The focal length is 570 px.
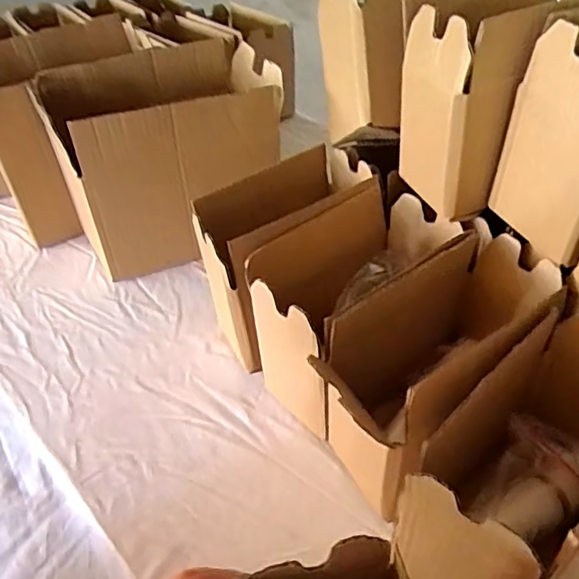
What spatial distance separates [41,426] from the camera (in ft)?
1.882

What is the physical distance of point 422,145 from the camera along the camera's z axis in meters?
0.516

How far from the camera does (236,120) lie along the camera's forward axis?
0.613m

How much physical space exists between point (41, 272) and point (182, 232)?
0.725ft

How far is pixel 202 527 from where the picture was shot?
0.490 metres

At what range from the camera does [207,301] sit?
0.712 meters

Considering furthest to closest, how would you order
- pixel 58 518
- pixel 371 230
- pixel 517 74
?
pixel 371 230
pixel 58 518
pixel 517 74

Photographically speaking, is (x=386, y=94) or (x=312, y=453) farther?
(x=386, y=94)

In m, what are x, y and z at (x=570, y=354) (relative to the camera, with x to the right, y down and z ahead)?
(0.220, 0.051, 0.445)

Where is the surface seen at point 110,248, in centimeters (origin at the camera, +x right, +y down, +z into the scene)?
(-22.0, -5.0, 69.8)

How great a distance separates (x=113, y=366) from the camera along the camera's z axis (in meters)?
0.626

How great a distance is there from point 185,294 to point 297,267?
219 mm

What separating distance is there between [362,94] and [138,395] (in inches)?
20.47

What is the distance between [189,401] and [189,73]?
1.311ft

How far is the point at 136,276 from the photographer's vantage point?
2.392 ft

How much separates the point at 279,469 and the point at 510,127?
0.361 meters

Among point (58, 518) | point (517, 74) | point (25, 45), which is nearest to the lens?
point (517, 74)

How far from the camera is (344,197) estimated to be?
558mm

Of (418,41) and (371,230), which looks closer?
(418,41)

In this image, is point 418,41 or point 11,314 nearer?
point 418,41

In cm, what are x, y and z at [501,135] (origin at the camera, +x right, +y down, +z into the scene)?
(18.0, -13.1, 48.1)

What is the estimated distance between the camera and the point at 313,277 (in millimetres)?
561

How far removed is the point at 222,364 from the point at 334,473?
17.6cm
